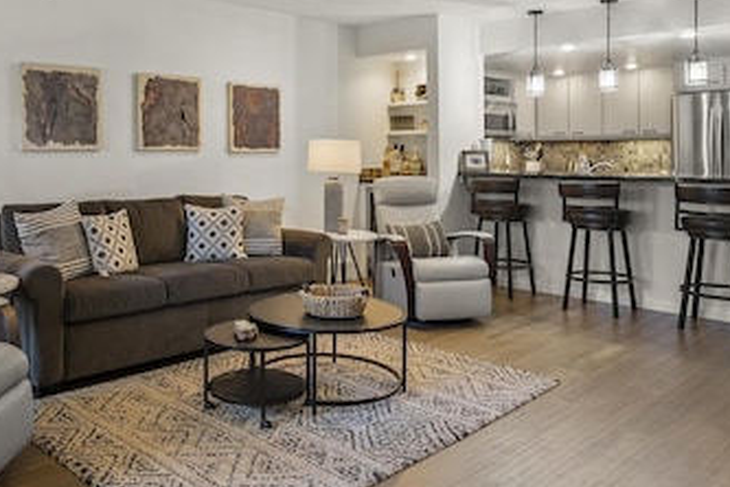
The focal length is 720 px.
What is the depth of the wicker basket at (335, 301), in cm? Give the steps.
Endpoints: (302, 300), (368, 300)
Physical size ≈ 31.5 cm
Size in the image = 368 - 302 = 66 px
Distance from the camera = focal length × physical size / size in the image = 720 × 31.5 / 66 = 343.6 cm
